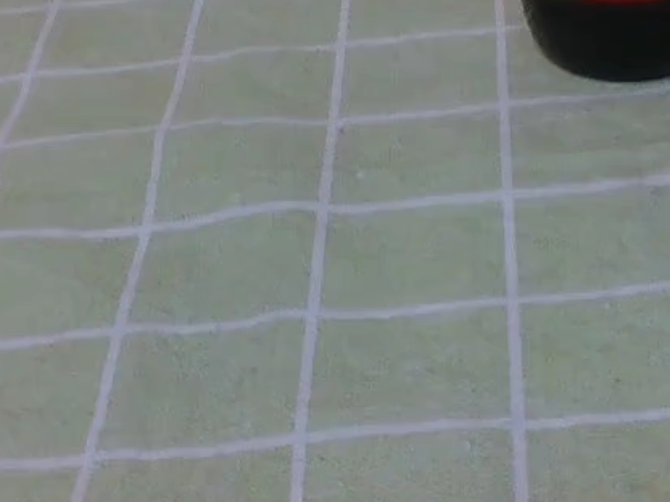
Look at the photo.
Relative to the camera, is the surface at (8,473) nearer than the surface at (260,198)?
yep

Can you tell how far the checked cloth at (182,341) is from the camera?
roughly 35.1 cm

